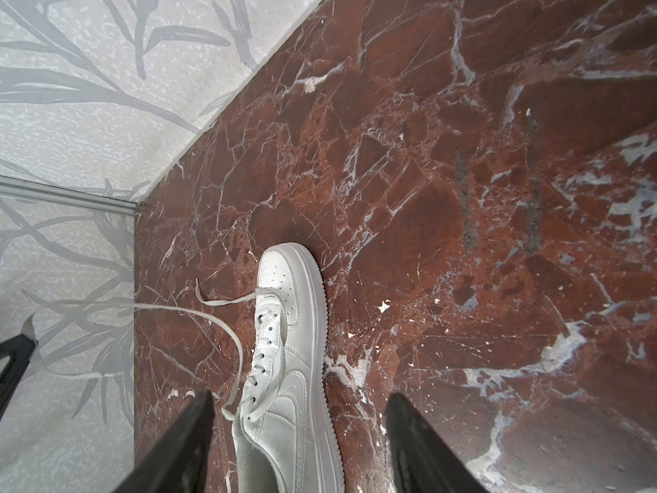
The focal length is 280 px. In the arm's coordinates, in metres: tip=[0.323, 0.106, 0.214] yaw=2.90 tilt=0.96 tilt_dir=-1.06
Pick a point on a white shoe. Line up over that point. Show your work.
White shoe: pixel (285, 439)
Where the gripper would land: (461, 338)
Gap right in the picture ≈ -0.134 m
Gap up in the picture ≈ -0.089 m
Picture right, in the arm's axes = (cos(yaw), sin(yaw)) = (cos(2.90), sin(2.90)) = (-0.971, 0.239)
Picture up, in the arm's axes = (-sin(yaw), cos(yaw)) = (-0.239, -0.971)
Move = gap right × picture right + gap up × picture up = -0.134 × (-0.971, 0.239) + (-0.089) × (-0.239, -0.971) = (0.151, 0.054) m
Target = tip + move = (0.323, 0.106) + (0.151, 0.054) = (0.474, 0.160) m
Distance to move = √(0.151² + 0.054²) = 0.160 m
Lined up before moving (within 0.02 m)? 0.160 ≥ 0.02, so no
